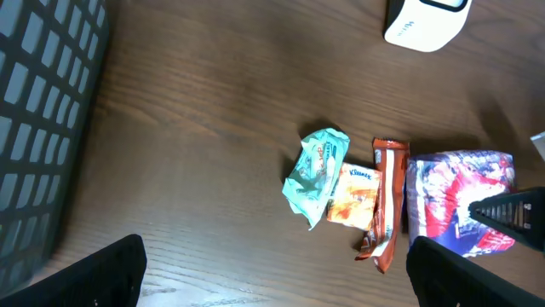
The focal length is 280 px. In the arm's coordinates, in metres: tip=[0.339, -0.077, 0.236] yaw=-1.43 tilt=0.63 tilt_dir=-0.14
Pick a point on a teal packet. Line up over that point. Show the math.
Teal packet: at (309, 183)
Going straight down, the gripper lands at: (232, 211)
Offset right in the picture: about 0.083 m
Offset up in the picture: about 0.034 m
Picture right, in the arm's axes = (cos(yaw), sin(yaw)) = (cos(-1.43), sin(-1.43)) = (0.140, -0.990)
Picture up, in the arm's axes = (-sin(yaw), cos(yaw)) = (0.990, 0.140)
Move = offset right * picture right + offset up * picture up = 0.083 * (0.140, -0.990) + 0.034 * (0.990, 0.140) = (0.045, -0.077) m
Target = tip + move = (0.339, -0.077) + (0.045, -0.077) = (0.384, -0.154) m
Length of the move = sqrt(0.045^2 + (-0.077)^2) = 0.089 m
Lined up already (within 0.02 m)? 0.089 >= 0.02, so no
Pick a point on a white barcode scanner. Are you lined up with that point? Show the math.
White barcode scanner: at (424, 21)
Going straight down, the gripper lands at: (232, 211)
Offset right in the picture: about 0.226 m
Offset up in the picture: about 0.236 m
Picture right, in the arm's axes = (cos(yaw), sin(yaw)) = (cos(-1.43), sin(-1.43)) = (0.140, -0.990)
Picture up, in the arm's axes = (-sin(yaw), cos(yaw)) = (0.990, 0.140)
Move = offset right * picture right + offset up * picture up = 0.226 * (0.140, -0.990) + 0.236 * (0.990, 0.140) = (0.265, -0.191) m
Target = tip + move = (0.339, -0.077) + (0.265, -0.191) = (0.604, -0.268) m
Length of the move = sqrt(0.265^2 + (-0.191)^2) = 0.327 m
Lined up (within 0.02 m)? 0.327 >= 0.02, so no
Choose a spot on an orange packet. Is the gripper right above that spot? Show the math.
Orange packet: at (390, 149)
Going straight down, the gripper lands at: (232, 211)
Offset right in the picture: about 0.199 m
Offset up in the picture: about 0.080 m
Picture right, in the arm's axes = (cos(yaw), sin(yaw)) = (cos(-1.43), sin(-1.43)) = (0.140, -0.990)
Picture up, in the arm's axes = (-sin(yaw), cos(yaw)) = (0.990, 0.140)
Move = offset right * picture right + offset up * picture up = 0.199 * (0.140, -0.990) + 0.080 * (0.990, 0.140) = (0.107, -0.186) m
Target = tip + move = (0.339, -0.077) + (0.107, -0.186) = (0.446, -0.263) m
Length of the move = sqrt(0.107^2 + (-0.186)^2) = 0.215 m
Lined up (within 0.02 m)? 0.215 >= 0.02, so no
